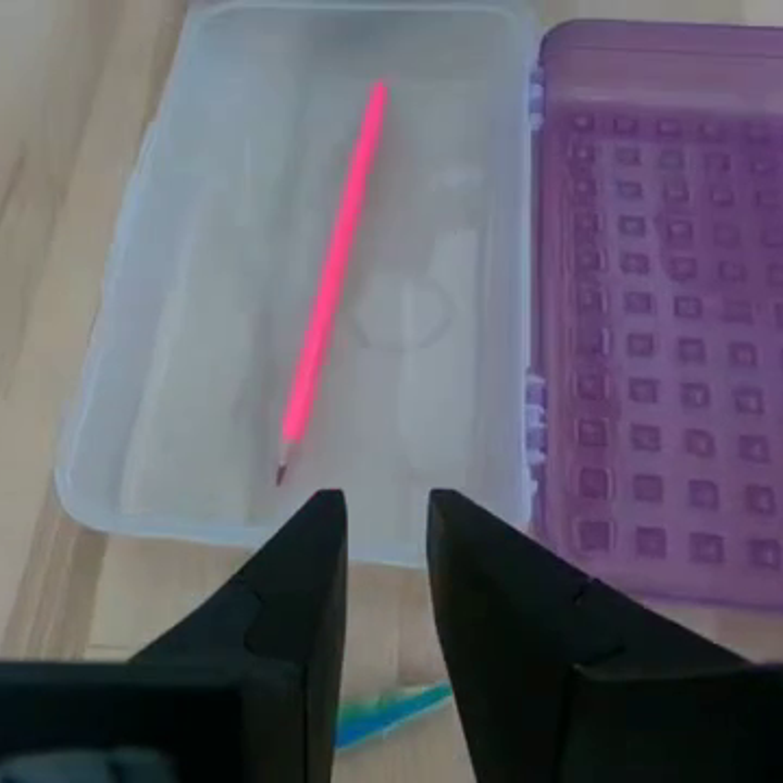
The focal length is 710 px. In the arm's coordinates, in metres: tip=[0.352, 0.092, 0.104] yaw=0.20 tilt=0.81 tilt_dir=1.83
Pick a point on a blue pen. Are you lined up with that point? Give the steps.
Blue pen: at (388, 707)
Going straight down, the gripper lands at: (378, 622)
Gap right in the picture ≈ 0.001 m
Gap up in the picture ≈ -0.024 m
Picture right, in the arm's axes = (cos(yaw), sin(yaw)) = (cos(0.20), sin(0.20)) = (0.980, 0.199)
Picture up, in the arm's axes = (-sin(yaw), cos(yaw)) = (-0.199, 0.980)
Move = gap right × picture right + gap up × picture up = 0.001 × (0.980, 0.199) + (-0.024) × (-0.199, 0.980) = (0.006, -0.023) m
New position = tip + move = (0.352, 0.092) + (0.006, -0.023) = (0.358, 0.069) m
Length of the move = √(0.006² + (-0.023)²) = 0.024 m
Lined up (within 0.02 m)? 0.024 ≥ 0.02, so no
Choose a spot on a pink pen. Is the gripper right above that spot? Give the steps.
Pink pen: at (331, 272)
Going straight down, the gripper lands at: (378, 622)
Gap right in the picture ≈ -0.013 m
Gap up in the picture ≈ 0.122 m
Picture right, in the arm's axes = (cos(yaw), sin(yaw)) = (cos(0.20), sin(0.20)) = (0.980, 0.199)
Picture up, in the arm's axes = (-sin(yaw), cos(yaw)) = (-0.199, 0.980)
Move = gap right × picture right + gap up × picture up = -0.013 × (0.980, 0.199) + 0.122 × (-0.199, 0.980) = (-0.037, 0.117) m
New position = tip + move = (0.352, 0.092) + (-0.037, 0.117) = (0.315, 0.209) m
Length of the move = √((-0.037)² + 0.117²) = 0.123 m
Lined up (within 0.02 m)? 0.123 ≥ 0.02, so no
